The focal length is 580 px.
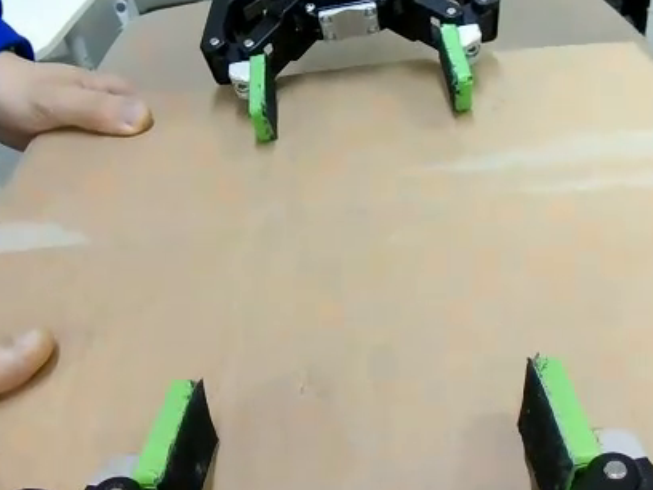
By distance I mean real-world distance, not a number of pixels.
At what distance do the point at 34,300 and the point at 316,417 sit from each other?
0.396 feet

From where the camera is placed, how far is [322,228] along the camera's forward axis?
0.702 feet

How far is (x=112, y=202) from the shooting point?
0.242 m

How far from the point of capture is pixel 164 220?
0.752 feet

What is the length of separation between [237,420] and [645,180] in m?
0.176

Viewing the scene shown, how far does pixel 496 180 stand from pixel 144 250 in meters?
0.140

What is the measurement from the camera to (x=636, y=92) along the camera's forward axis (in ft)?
0.827

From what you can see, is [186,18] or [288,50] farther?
[186,18]

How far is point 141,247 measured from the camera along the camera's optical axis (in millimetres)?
219

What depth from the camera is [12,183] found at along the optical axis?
0.266 meters

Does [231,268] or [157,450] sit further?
[231,268]

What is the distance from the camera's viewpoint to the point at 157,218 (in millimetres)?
231

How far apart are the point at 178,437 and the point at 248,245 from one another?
105mm

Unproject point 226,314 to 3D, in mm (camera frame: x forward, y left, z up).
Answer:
(189, 33, -23)

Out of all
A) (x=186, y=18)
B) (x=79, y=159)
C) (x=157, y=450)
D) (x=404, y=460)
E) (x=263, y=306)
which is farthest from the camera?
(x=186, y=18)

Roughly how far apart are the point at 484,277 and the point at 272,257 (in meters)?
0.074

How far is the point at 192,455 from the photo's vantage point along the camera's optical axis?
0.124 m

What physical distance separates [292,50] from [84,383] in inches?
7.76

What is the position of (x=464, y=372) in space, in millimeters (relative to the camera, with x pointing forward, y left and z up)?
(162, -40, -37)

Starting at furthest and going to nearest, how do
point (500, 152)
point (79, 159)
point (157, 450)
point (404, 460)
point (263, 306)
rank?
1. point (79, 159)
2. point (500, 152)
3. point (263, 306)
4. point (404, 460)
5. point (157, 450)

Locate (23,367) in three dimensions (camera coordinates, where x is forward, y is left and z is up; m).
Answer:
(0.171, 0.100, -0.042)

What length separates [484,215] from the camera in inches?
8.14

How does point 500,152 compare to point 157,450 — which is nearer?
point 157,450
